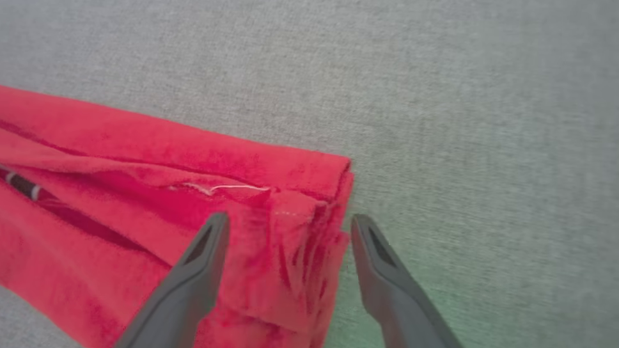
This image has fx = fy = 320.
Point to the garment.
(68, 148)

How far is the point at (305, 47) from the point at (262, 171) (cm)? Roughly is fine. Just the number.
8

